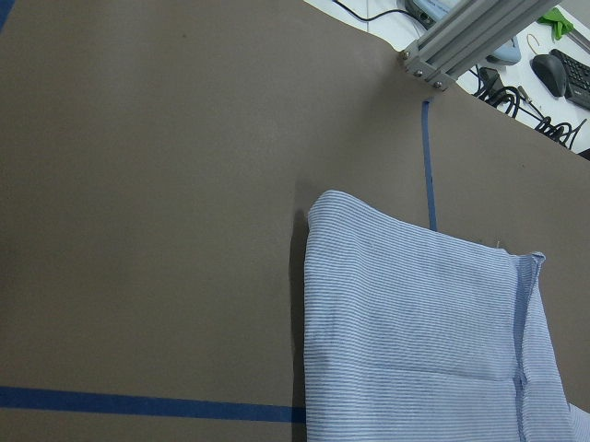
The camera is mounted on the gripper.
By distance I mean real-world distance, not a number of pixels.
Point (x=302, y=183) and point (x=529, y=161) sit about 0.39 metres from each other.
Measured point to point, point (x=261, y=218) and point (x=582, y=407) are 0.41 metres apart.
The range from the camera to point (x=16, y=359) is 0.22 metres.
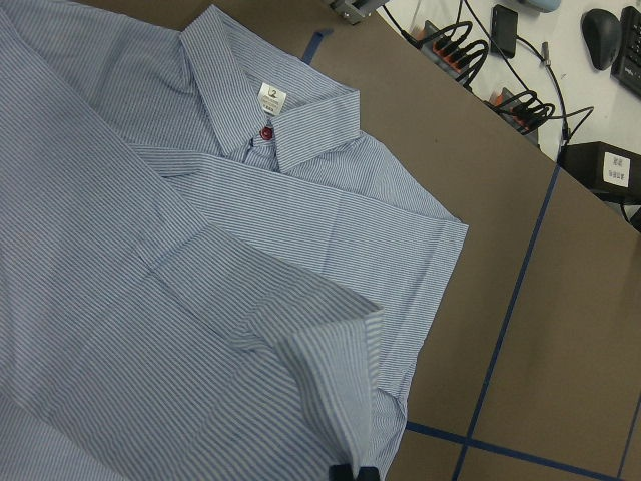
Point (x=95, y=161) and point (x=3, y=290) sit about 0.12 metres from each other.
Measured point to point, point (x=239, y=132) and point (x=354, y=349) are 0.29 metres apart.
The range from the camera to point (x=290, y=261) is 0.46 metres.
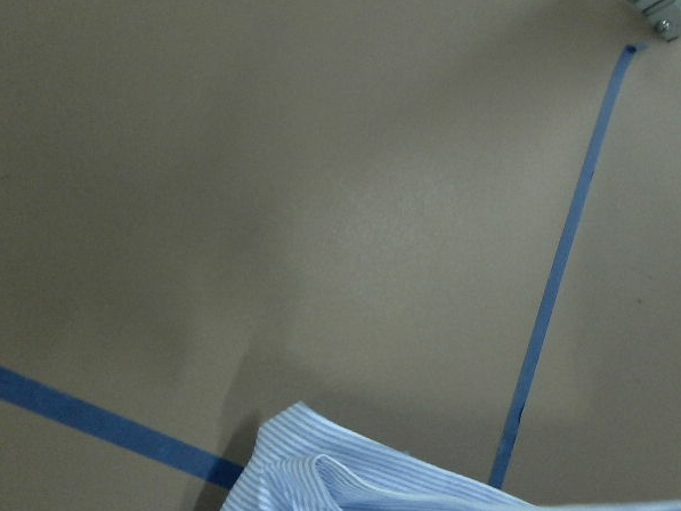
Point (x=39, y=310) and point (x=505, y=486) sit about 0.23 metres from each other.
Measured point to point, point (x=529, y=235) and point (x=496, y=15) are 0.13 metres apart.
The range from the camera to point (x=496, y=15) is 0.32 metres.
